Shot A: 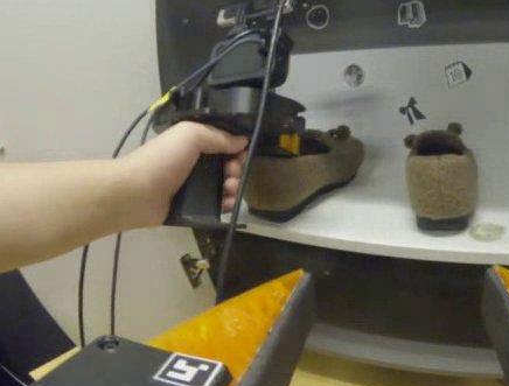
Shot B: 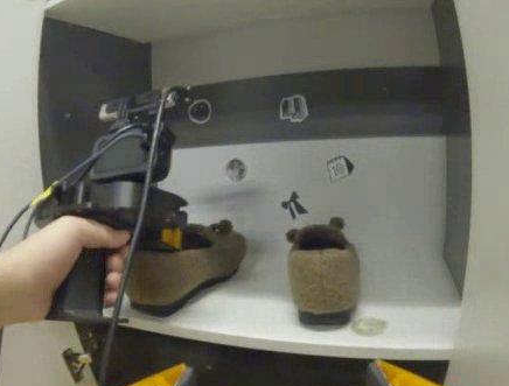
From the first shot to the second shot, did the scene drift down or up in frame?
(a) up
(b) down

b

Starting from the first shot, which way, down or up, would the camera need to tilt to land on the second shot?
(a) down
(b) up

b

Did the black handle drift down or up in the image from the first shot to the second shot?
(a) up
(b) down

b

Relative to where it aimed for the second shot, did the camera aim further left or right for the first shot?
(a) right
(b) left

b

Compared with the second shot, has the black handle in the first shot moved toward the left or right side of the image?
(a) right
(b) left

a

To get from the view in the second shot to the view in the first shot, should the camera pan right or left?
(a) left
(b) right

a

